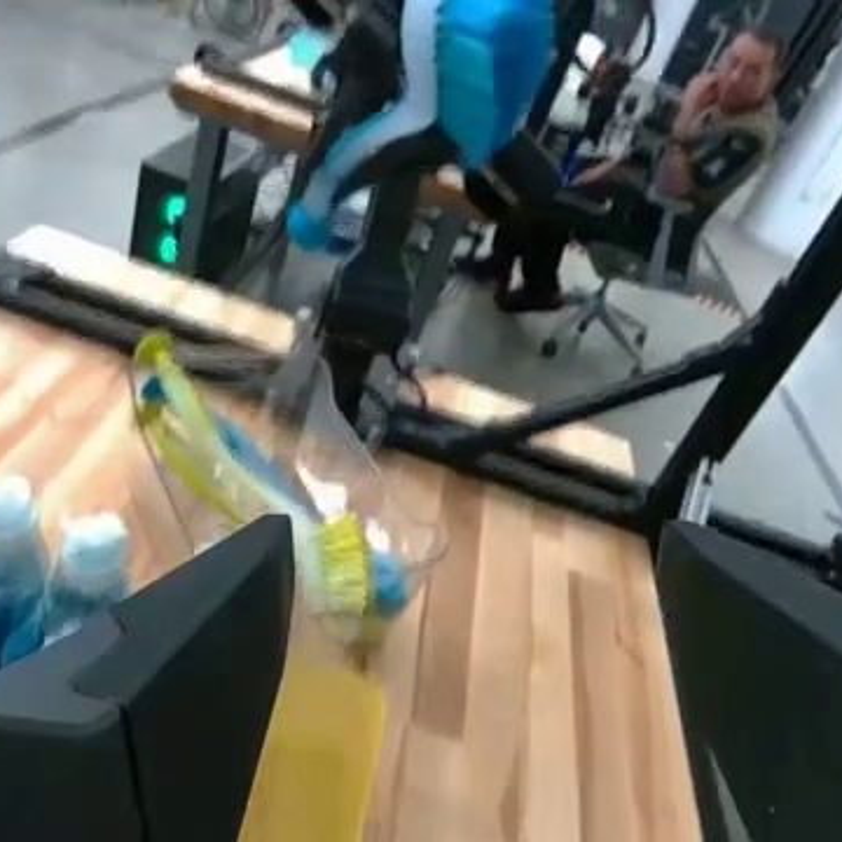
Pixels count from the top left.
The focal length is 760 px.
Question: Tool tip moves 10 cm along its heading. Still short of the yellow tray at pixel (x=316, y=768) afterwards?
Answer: yes

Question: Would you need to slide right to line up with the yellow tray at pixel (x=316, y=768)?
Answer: no

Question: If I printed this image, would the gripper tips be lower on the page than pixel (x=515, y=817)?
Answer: no

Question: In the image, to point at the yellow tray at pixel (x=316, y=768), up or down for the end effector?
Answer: down

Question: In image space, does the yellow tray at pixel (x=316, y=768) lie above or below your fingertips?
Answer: below

